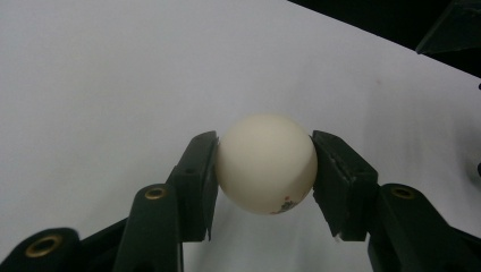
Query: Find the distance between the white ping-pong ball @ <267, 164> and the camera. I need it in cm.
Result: 6.8cm
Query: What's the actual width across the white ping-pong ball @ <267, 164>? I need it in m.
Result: 0.032m
